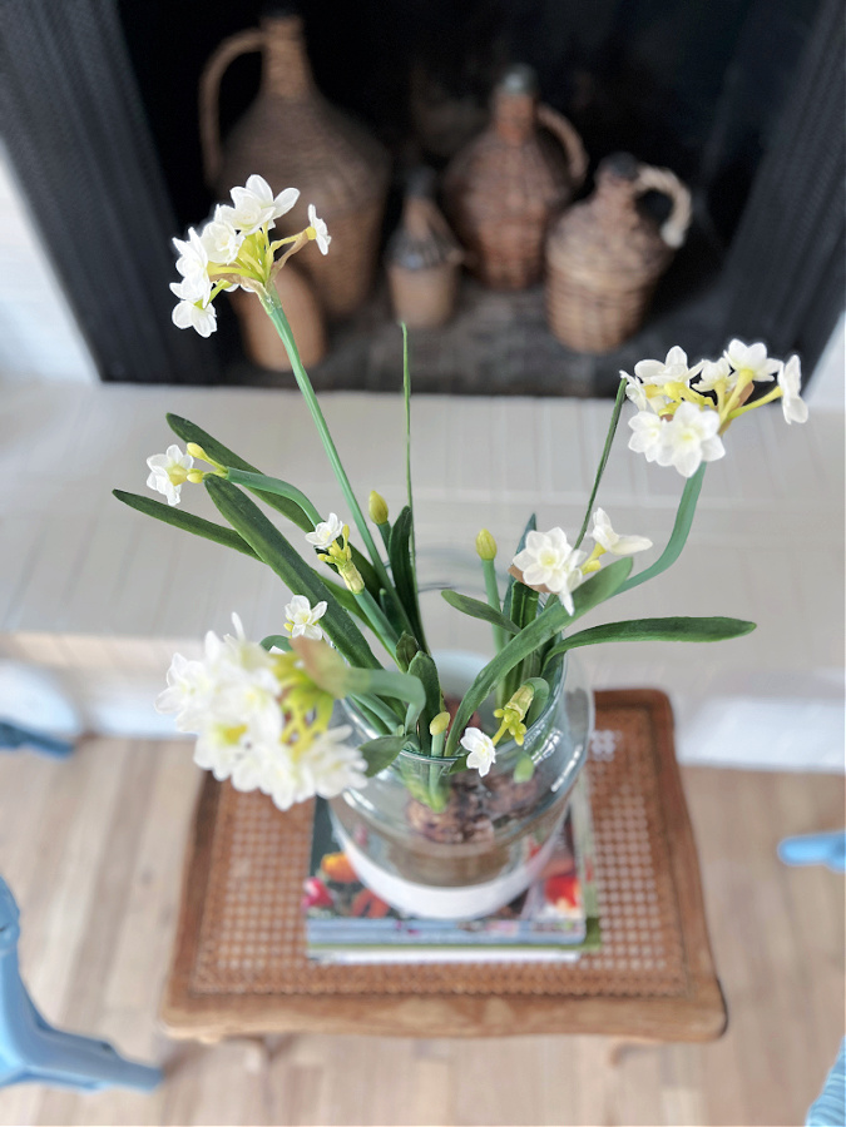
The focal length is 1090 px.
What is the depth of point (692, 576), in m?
1.227
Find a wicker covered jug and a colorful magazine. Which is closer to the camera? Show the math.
Wicker covered jug: at (302, 157), depth ≈ 139.5 cm
Colorful magazine: at (454, 941), depth ≈ 95.5 cm
Depths: 95.5 < 139.5
Closer to the camera: colorful magazine
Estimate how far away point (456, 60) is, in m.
1.542
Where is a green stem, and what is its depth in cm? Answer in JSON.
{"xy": [321, 427], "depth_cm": 70.3}
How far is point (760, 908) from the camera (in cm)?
136.3
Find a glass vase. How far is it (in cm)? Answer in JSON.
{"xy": [468, 810], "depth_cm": 81.3}
